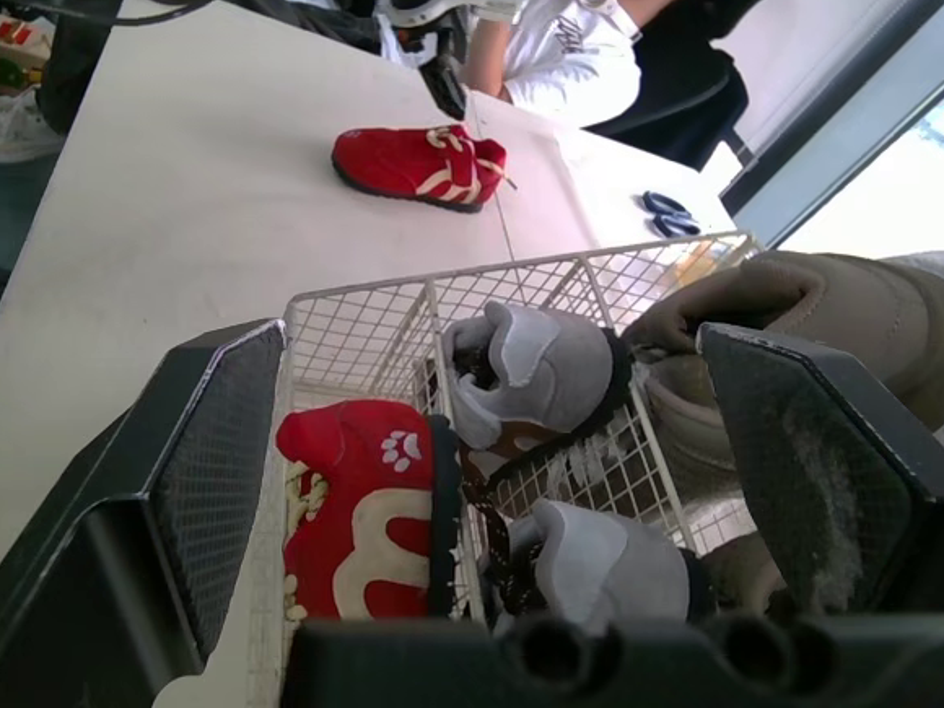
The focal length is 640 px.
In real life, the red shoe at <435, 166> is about 16.2cm long.
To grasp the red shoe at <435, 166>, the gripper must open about 6.3cm.
